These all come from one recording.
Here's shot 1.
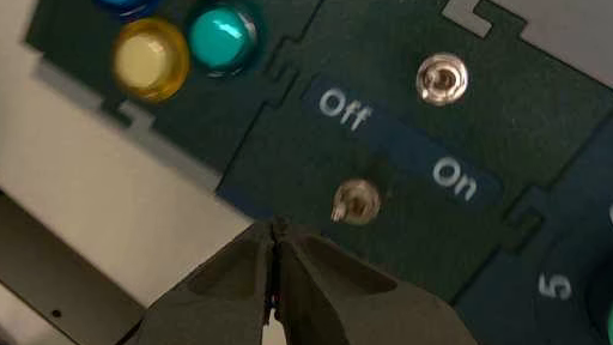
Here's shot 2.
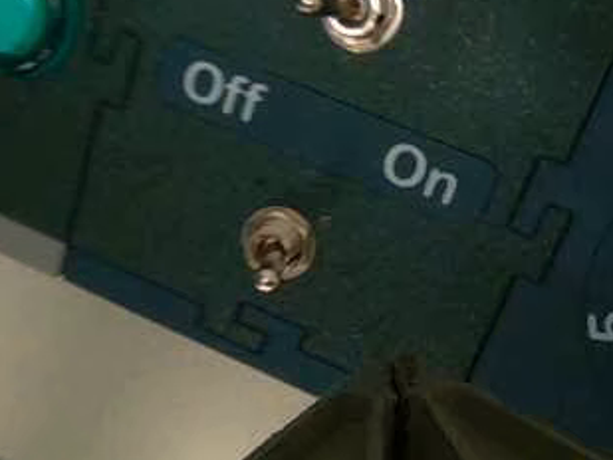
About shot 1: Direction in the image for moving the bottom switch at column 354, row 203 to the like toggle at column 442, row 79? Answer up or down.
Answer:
up
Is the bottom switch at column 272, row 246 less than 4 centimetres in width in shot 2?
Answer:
Yes.
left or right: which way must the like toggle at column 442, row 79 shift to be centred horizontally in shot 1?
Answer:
left
